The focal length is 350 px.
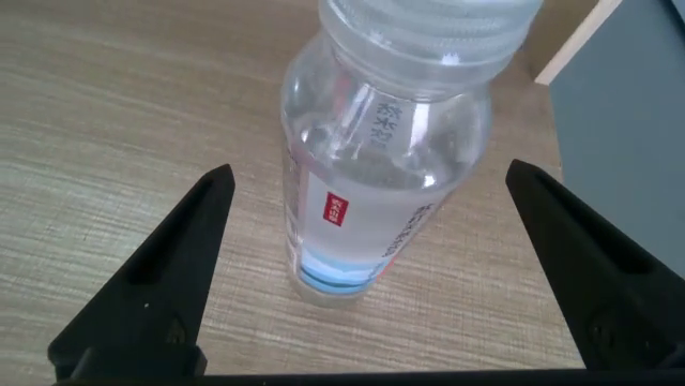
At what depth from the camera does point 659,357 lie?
2.51 inches

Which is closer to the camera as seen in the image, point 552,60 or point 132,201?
point 132,201

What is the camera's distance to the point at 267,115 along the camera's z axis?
0.255 metres

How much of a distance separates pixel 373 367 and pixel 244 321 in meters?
0.078

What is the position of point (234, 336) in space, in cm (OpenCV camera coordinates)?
(-6.0, 8.0, 19.5)

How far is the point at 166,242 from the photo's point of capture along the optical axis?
0.083m

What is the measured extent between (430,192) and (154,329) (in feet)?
0.223

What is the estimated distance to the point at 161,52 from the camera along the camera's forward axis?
0.875ft

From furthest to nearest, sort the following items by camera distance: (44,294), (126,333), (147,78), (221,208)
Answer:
(147,78) > (44,294) > (221,208) > (126,333)

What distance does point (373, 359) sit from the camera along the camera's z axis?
20.0 centimetres

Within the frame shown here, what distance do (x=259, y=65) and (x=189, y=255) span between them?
22.0cm

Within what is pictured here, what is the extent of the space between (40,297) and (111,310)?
0.175 metres

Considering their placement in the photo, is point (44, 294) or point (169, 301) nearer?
point (169, 301)

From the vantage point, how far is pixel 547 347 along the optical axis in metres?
0.216

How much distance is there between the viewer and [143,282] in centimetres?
7.6

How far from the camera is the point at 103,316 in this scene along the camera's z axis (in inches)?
2.60

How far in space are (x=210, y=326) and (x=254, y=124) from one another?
136 mm

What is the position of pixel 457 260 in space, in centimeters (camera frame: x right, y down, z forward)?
(7.6, 4.4, 23.1)

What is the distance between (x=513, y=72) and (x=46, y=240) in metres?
0.363

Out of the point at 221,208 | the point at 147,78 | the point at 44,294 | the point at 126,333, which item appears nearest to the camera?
the point at 126,333

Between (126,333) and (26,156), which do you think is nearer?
(126,333)

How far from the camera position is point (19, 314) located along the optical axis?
185 mm

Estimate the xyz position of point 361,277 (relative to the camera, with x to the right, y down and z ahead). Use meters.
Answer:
(0.008, 0.035, 0.145)
